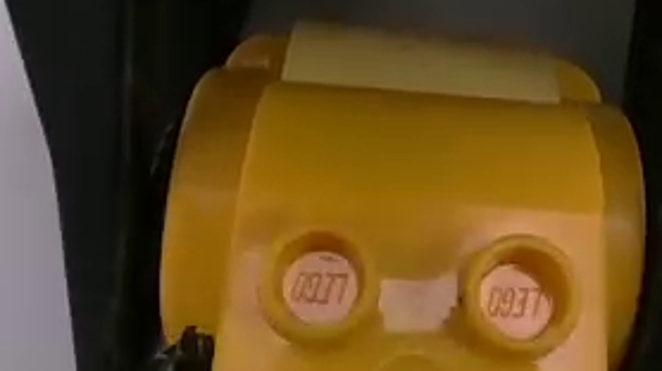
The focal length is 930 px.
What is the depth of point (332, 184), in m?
0.09
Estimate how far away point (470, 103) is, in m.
0.10
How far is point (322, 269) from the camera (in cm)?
8.5
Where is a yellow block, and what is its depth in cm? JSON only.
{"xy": [413, 258], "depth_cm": 8.4}
